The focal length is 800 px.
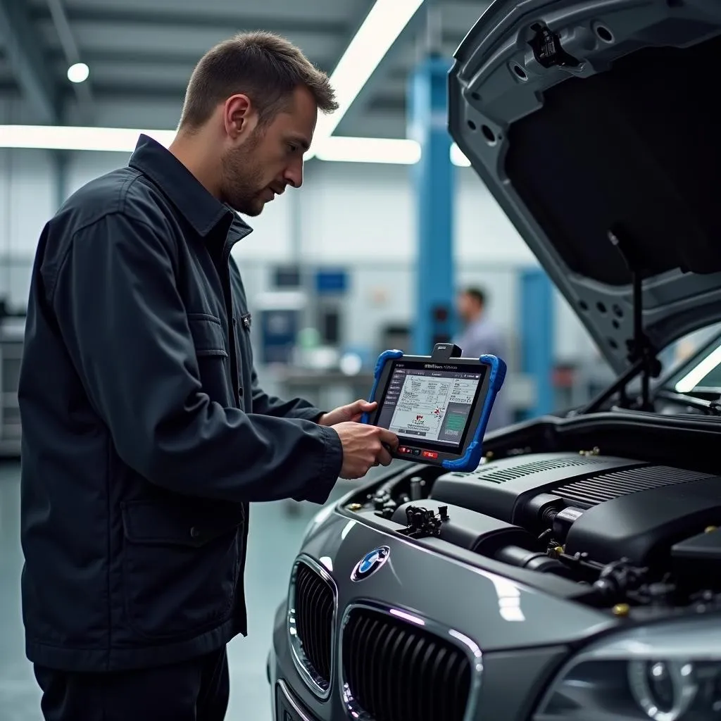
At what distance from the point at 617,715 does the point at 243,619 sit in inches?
28.9

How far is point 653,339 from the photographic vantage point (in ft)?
7.38

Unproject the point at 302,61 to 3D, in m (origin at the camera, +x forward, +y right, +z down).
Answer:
(1.43, -0.10, -0.54)

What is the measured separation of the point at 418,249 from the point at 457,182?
675 centimetres

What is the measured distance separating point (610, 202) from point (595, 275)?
0.32m

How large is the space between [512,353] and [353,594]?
1001cm

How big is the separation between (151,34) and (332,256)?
179 inches

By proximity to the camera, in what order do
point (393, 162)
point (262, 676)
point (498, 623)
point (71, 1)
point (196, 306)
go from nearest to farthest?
point (498, 623), point (196, 306), point (262, 676), point (71, 1), point (393, 162)

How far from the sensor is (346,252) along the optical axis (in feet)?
39.3

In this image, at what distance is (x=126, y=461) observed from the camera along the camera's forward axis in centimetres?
118

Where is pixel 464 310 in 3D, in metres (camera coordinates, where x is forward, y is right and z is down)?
(6.36, 0.83, -0.39)

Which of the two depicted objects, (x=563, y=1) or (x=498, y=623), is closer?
(x=498, y=623)

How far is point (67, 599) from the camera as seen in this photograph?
123 cm

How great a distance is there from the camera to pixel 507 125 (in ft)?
6.36

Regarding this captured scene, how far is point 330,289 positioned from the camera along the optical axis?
11141 mm

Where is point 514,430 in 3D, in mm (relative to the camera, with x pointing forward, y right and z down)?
(2051, 395, 180)

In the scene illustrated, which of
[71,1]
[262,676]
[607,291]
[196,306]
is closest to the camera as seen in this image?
[196,306]

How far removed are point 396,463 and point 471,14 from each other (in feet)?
14.1

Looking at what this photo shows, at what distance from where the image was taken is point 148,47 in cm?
851

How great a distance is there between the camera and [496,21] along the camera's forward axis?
1629 mm

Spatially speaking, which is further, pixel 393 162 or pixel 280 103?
pixel 393 162

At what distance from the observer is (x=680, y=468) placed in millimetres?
1632
